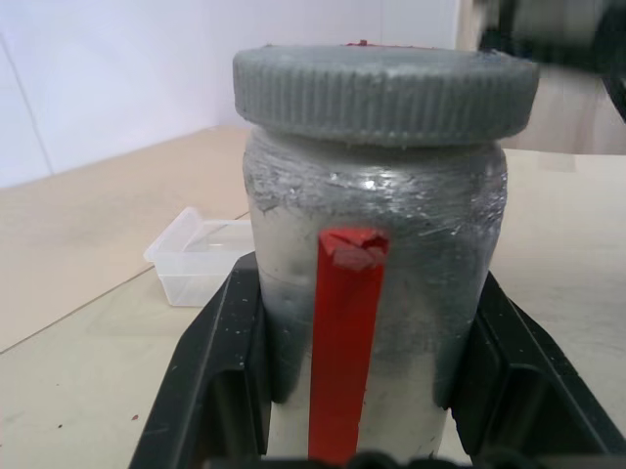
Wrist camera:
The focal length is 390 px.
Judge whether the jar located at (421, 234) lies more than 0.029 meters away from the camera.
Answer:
yes
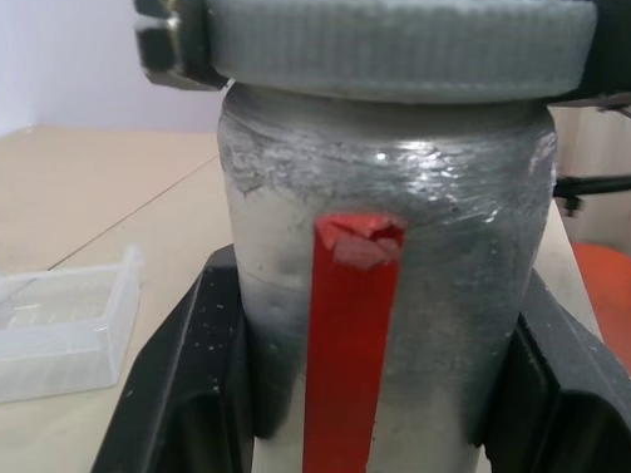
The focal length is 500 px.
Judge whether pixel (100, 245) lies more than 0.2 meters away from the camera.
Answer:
yes
